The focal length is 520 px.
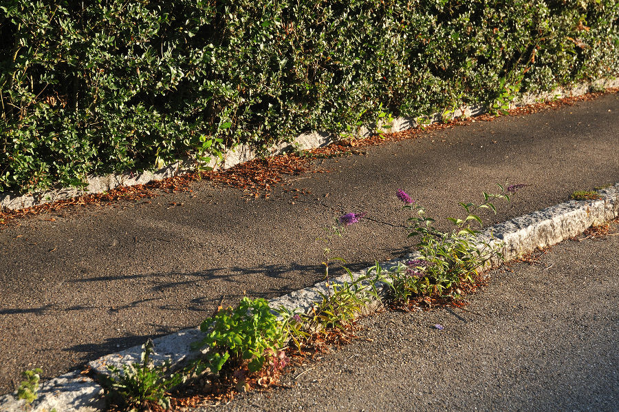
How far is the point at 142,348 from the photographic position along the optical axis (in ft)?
9.00

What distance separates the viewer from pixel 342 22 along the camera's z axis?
581cm

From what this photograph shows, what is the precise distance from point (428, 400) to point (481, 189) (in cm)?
317

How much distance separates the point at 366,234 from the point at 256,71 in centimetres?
215

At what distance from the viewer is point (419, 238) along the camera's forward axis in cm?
433

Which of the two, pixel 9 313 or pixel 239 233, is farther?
pixel 239 233

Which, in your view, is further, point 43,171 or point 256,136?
point 256,136

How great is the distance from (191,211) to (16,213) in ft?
4.77

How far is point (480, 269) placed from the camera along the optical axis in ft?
13.0

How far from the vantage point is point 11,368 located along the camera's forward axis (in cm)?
264

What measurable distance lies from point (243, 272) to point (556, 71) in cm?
764

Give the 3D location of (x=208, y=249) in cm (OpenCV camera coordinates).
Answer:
(-78, 33, 396)

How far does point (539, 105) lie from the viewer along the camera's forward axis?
29.8 ft

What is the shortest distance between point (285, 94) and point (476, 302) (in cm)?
321

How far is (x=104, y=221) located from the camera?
4348mm

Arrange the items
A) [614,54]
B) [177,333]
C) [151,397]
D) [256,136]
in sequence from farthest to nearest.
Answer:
[614,54] → [256,136] → [177,333] → [151,397]

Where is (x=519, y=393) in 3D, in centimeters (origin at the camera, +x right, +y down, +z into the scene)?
(112, 100, 276)

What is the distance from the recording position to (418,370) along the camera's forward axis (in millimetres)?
2896

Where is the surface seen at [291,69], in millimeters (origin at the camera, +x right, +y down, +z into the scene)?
(-190, -1480, 5613)

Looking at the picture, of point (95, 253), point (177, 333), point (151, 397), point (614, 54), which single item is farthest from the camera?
point (614, 54)

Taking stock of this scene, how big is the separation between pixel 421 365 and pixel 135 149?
11.0ft

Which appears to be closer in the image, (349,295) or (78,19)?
(349,295)

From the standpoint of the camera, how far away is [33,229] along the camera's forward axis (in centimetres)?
415
